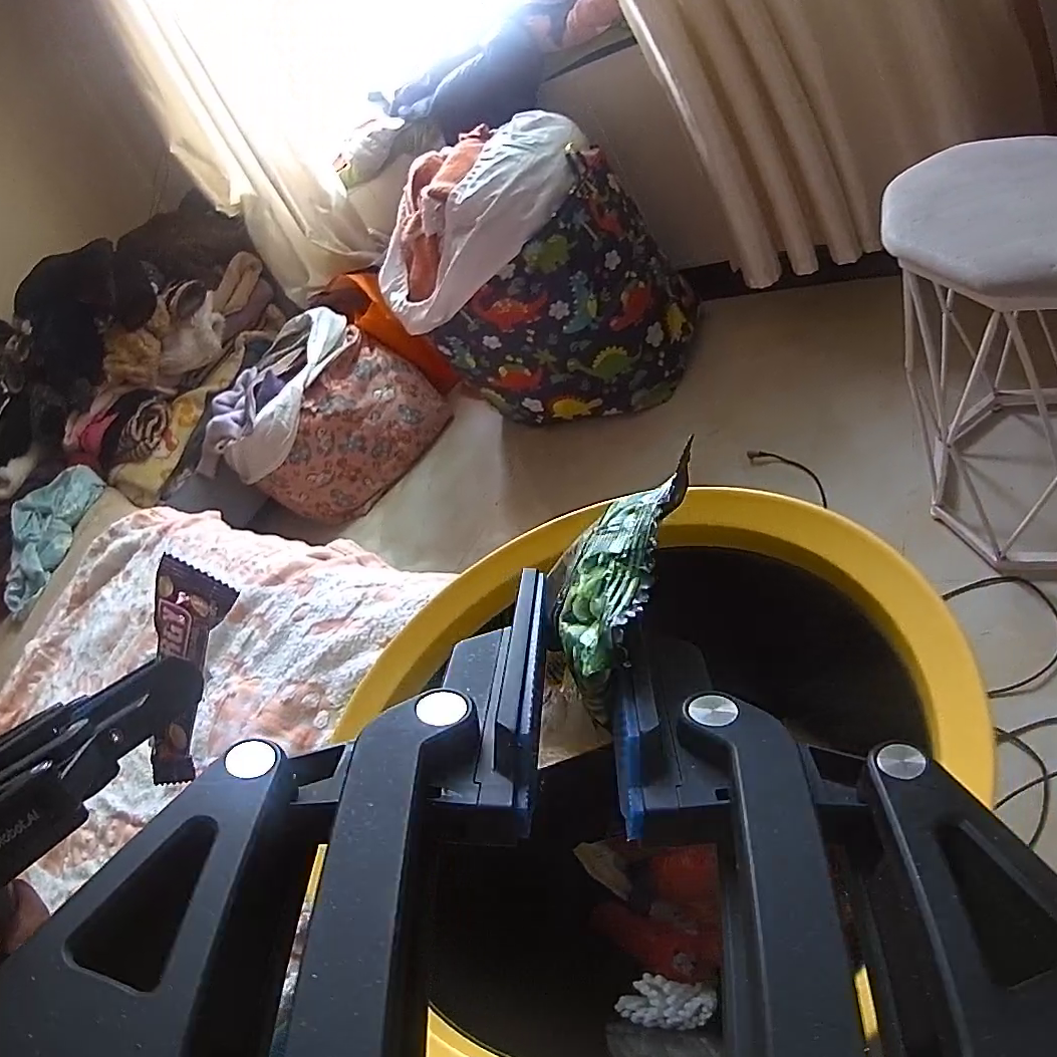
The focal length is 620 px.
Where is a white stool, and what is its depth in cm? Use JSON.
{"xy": [1028, 230], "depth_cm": 42.1}
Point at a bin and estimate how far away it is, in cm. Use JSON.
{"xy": [860, 659], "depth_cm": 22.3}
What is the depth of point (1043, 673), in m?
0.53
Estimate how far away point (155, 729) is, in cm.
14.9
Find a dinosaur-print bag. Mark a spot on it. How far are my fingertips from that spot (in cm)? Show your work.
Where the fingertips would meet: at (580, 608), depth: about 12.9 cm
Dinosaur-print bag: at (587, 324), depth: about 114.6 cm
Forward = object depth - fingertip depth = 114.6 - 12.9 = 101.7 cm
Right of the fingertips: about 2.1 cm
Down from the fingertips: about -25.0 cm
Straight-line distance = sqrt(forward^2 + right^2 + down^2) = sqrt(101.7^2 + 2.1^2 + (-25.0)^2) = 104.7 cm
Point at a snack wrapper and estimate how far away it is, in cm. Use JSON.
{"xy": [191, 601], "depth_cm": 18.5}
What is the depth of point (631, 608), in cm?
9.6
